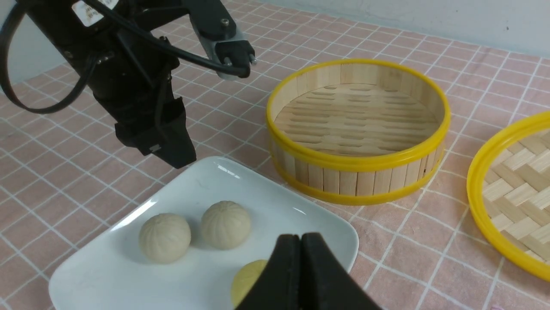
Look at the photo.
- For a 0.08 metres opening, is the pale beige steamed bun at (165, 233) narrow enough? Answer in JSON.
- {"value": true}
- I'd like the distance from the camera to the smooth yellow steamed bun at (247, 276). Use meters. Answer in JSON.
- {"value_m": 0.338}
